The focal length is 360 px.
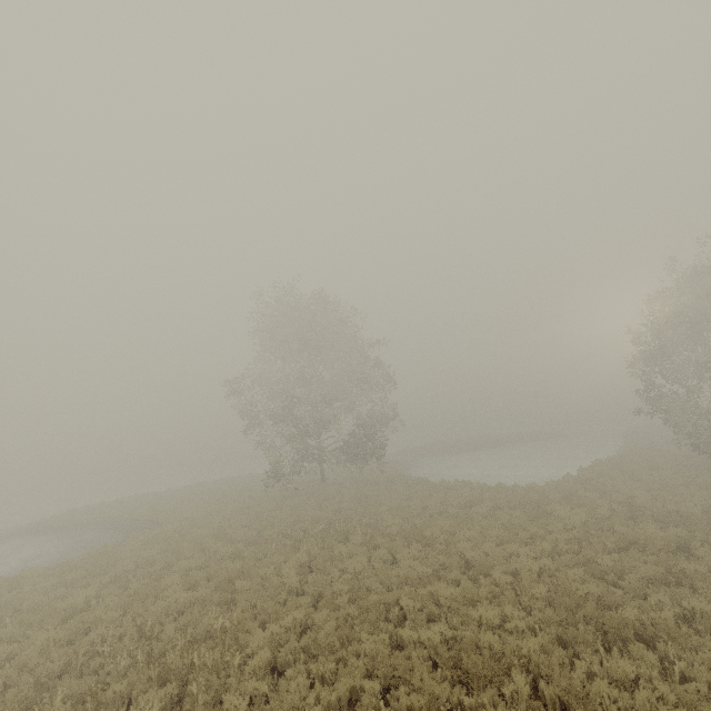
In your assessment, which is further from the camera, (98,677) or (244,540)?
(244,540)

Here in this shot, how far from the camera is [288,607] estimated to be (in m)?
10.5

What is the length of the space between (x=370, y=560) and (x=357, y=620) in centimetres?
492

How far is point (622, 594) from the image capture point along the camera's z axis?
939 centimetres

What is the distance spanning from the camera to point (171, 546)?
17.9 metres

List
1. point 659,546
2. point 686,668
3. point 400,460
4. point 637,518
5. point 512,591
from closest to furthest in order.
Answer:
point 686,668 → point 512,591 → point 659,546 → point 637,518 → point 400,460

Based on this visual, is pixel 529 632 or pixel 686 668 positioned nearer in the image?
pixel 686 668

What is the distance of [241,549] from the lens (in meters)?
16.4

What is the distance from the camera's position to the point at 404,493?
966 inches

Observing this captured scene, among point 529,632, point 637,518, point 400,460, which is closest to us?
point 529,632

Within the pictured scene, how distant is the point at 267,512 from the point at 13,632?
1312 cm

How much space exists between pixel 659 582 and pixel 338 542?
36.6ft

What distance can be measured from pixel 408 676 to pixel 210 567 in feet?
32.5

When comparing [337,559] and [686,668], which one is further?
[337,559]

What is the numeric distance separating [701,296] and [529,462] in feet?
68.2

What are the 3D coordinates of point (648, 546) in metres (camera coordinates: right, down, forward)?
(9.96, 6.48, 12.09)

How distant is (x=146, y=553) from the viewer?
16.8 m

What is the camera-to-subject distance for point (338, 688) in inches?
273

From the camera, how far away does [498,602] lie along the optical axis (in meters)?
9.84
